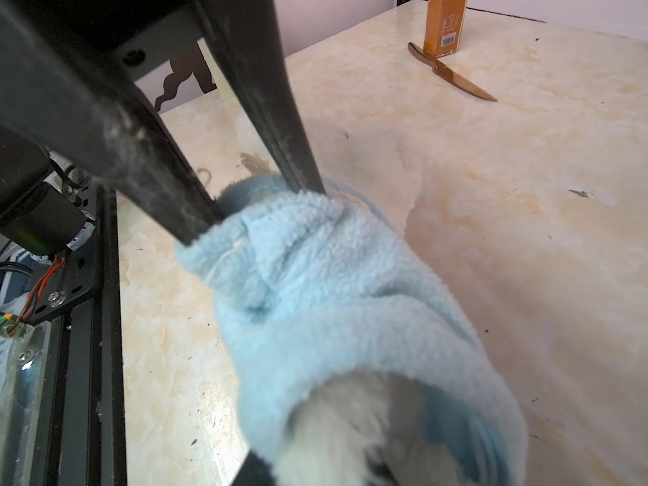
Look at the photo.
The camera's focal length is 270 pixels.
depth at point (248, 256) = 6.5 centimetres
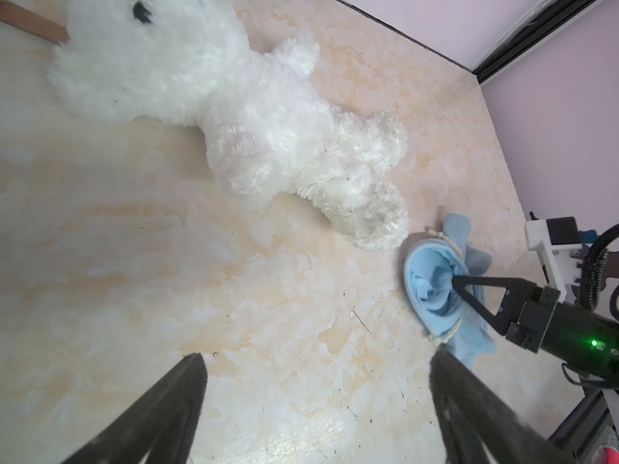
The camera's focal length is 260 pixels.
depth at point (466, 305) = 35.2 centimetres
